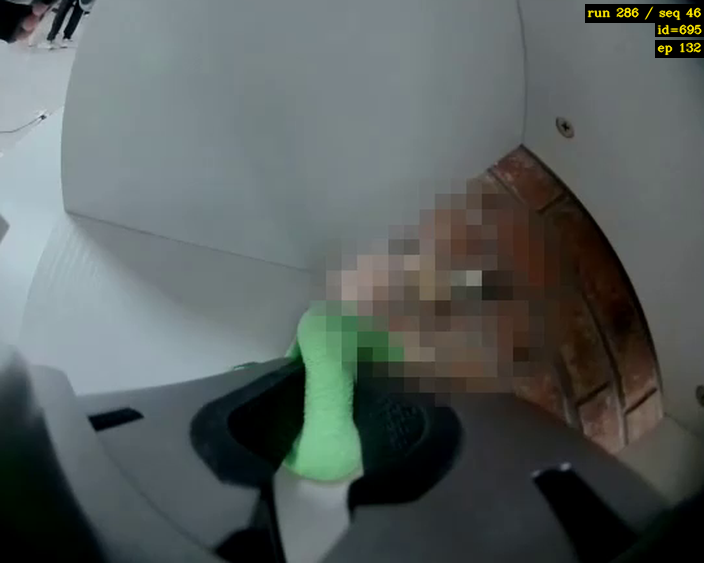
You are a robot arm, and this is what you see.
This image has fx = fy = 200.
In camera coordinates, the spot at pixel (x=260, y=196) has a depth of 3.6 in.
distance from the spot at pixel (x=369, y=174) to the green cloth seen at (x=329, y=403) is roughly 5.0 in
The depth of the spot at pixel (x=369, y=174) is 4.2 in.
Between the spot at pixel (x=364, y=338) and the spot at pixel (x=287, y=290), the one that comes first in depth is the spot at pixel (x=364, y=338).
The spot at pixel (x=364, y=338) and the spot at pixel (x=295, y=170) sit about 3.8 in from each other.
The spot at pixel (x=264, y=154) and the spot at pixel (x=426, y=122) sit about 3.4 in from each other.
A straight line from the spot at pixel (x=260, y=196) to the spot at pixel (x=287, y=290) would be 3.1 in long.
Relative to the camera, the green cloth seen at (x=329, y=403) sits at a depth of 3.5 in.
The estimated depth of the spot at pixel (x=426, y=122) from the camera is 3.3 in.
